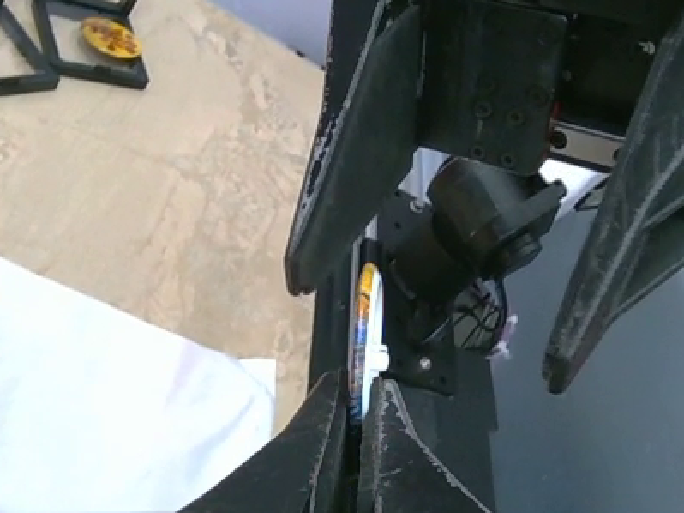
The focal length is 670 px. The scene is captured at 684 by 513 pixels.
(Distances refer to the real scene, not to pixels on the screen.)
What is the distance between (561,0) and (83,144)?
36.9 cm

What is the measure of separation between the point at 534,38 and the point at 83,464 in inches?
11.43

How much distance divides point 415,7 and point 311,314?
13.10 inches

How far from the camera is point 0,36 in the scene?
470mm

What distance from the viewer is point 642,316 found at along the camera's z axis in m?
0.75

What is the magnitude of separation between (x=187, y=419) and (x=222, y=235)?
0.483 feet

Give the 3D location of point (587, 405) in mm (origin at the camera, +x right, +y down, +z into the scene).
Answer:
(224, 136, 590)

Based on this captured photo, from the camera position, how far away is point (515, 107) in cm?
18.7

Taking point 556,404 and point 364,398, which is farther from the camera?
point 556,404

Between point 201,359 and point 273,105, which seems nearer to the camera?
point 201,359

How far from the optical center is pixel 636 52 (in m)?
0.17

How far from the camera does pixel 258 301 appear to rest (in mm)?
463

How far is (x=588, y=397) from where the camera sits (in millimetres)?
599

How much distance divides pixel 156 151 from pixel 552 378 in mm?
409

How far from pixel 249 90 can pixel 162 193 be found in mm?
164

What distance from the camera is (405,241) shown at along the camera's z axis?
54.1 cm

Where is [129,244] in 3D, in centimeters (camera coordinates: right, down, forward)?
(-13.3, -0.7, 43.2)

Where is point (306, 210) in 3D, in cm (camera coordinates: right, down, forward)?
(-0.8, -1.0, 15.5)

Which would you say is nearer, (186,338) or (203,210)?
(186,338)

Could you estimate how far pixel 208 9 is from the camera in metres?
0.63

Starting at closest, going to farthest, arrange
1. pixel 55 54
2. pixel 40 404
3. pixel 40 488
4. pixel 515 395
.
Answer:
pixel 40 488
pixel 40 404
pixel 55 54
pixel 515 395

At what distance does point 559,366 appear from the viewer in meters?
0.13

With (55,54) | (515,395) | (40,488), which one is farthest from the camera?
(515,395)
